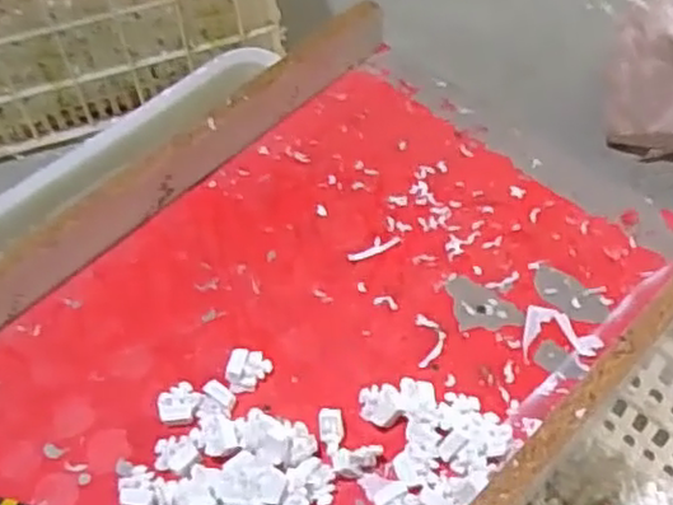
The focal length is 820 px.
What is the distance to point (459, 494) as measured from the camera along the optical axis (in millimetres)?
503

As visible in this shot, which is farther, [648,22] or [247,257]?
[648,22]

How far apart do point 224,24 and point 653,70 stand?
1.781 feet

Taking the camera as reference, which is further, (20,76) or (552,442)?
(20,76)

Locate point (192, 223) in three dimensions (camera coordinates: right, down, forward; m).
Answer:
(-0.116, -0.023, 0.652)

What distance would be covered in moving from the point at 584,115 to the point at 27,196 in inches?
29.31

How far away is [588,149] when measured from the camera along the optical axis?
107.7cm

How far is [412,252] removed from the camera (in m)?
0.625

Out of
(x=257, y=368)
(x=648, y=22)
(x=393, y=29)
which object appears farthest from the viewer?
(x=393, y=29)

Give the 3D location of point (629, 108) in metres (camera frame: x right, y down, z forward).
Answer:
(0.366, -0.180, 1.039)

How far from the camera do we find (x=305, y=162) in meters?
0.682

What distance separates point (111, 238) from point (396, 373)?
0.808ft

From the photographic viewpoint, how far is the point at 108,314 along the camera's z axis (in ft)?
1.964

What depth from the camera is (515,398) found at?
21.65 inches

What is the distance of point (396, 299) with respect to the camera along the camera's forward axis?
599 mm

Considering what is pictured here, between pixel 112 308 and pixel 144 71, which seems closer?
pixel 112 308

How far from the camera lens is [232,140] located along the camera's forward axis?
0.680 meters

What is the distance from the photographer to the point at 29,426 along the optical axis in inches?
21.69

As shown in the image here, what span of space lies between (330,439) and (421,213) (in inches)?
8.19

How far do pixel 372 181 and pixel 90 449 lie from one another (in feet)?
0.983

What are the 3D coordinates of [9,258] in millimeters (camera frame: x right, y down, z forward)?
(-241, 5, 595)

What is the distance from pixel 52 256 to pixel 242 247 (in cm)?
14.2

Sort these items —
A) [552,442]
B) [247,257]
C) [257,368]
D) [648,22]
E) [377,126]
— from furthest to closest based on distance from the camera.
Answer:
1. [648,22]
2. [377,126]
3. [247,257]
4. [257,368]
5. [552,442]
